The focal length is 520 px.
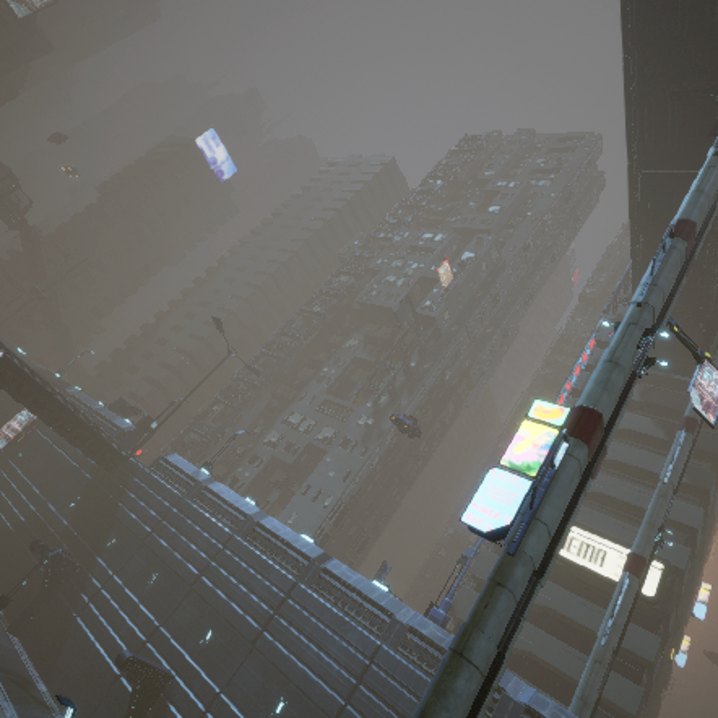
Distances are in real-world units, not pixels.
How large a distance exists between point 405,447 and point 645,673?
30.2 metres

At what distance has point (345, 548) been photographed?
171 ft

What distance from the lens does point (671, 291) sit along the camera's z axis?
1719 cm

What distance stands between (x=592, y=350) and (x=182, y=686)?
3874 cm

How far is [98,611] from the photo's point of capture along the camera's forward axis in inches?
1288

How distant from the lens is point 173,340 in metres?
81.2

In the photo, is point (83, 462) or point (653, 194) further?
point (83, 462)

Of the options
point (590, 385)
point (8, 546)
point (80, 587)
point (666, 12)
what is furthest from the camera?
point (8, 546)

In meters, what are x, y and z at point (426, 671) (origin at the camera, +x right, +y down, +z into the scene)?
(3.19, 14.44, 24.30)

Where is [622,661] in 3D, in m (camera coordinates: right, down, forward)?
(16.01, 18.26, 31.13)

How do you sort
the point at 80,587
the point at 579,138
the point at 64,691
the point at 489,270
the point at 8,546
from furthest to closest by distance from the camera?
the point at 579,138
the point at 489,270
the point at 8,546
the point at 80,587
the point at 64,691

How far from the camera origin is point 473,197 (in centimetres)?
7729

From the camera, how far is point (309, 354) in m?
65.2

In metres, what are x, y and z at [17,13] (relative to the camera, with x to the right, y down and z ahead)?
(-51.42, -52.25, 79.73)

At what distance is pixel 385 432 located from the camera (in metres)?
52.4

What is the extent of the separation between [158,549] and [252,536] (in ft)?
21.0

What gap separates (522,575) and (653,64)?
27.5m

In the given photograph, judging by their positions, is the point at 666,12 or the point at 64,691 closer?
the point at 666,12

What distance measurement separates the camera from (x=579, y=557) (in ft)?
113

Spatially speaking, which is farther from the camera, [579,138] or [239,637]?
[579,138]

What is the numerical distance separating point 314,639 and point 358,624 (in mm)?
2250

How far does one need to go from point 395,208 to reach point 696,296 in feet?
166

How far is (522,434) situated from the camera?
15.4 m
